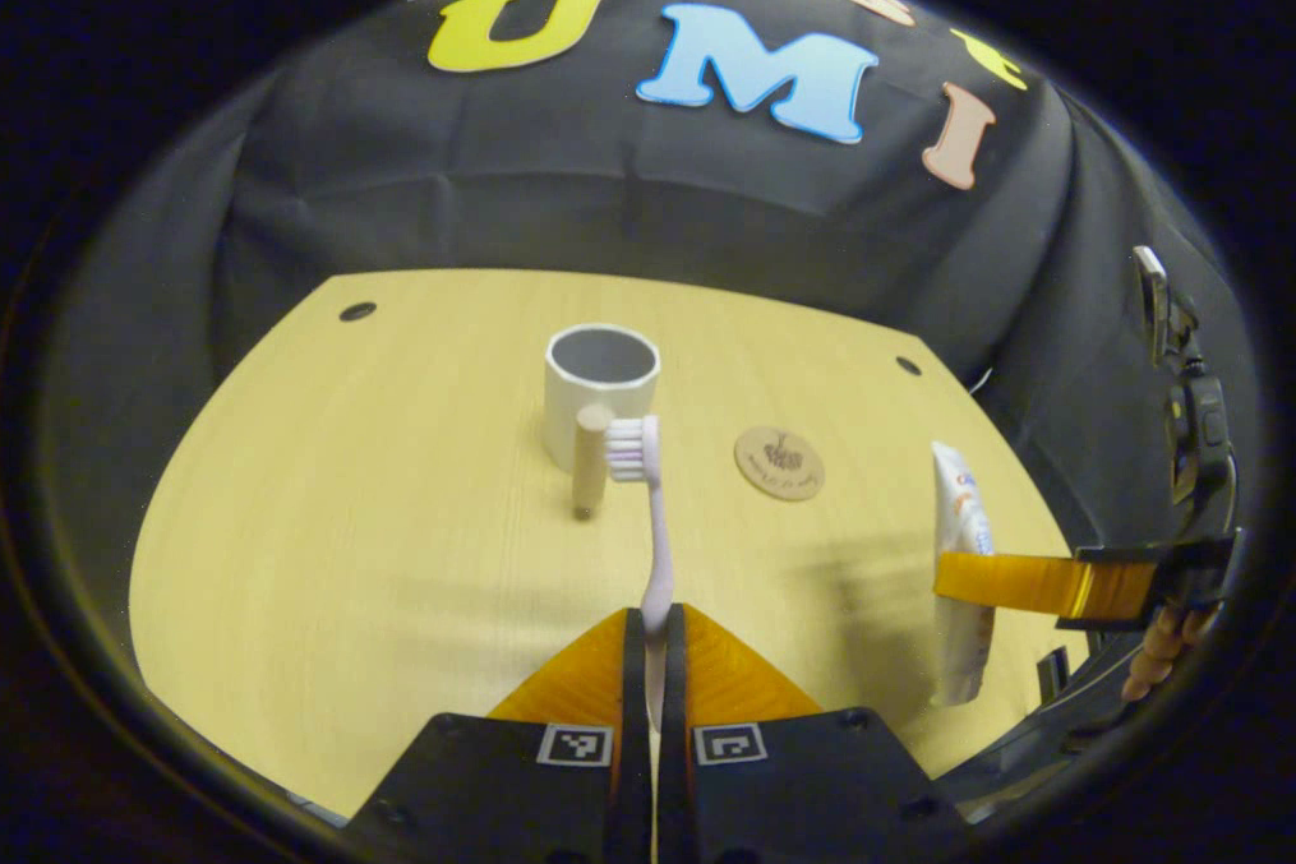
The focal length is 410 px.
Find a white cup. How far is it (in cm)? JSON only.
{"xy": [599, 355], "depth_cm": 35.8}
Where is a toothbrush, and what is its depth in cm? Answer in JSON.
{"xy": [627, 460], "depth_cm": 14.4}
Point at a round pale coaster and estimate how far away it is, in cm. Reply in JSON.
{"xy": [775, 457], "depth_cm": 41.3}
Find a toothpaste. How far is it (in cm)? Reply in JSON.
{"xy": [963, 523], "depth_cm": 19.2}
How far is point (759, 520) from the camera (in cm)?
35.6
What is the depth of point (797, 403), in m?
0.496
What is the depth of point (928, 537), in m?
0.375
